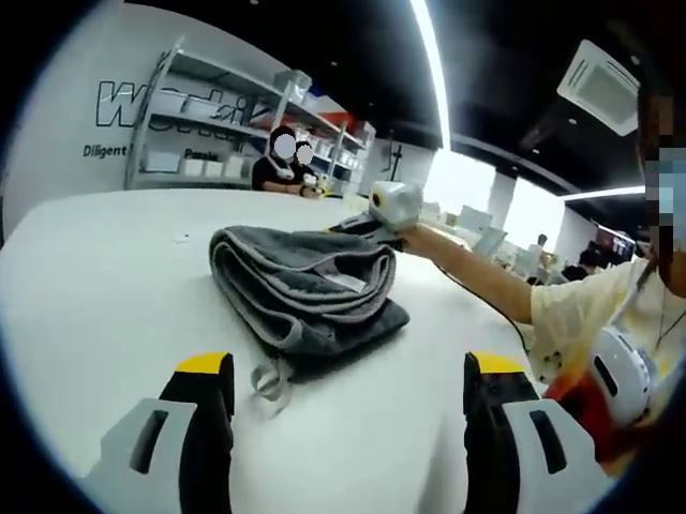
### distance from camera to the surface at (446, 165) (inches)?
207.2 inches

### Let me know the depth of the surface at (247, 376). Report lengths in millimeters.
141 millimeters

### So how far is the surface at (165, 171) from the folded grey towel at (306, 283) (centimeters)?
236.4 centimeters

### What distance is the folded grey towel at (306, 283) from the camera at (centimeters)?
19.0 centimeters

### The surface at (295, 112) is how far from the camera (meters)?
2.716 meters

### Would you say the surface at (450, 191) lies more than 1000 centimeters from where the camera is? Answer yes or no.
no

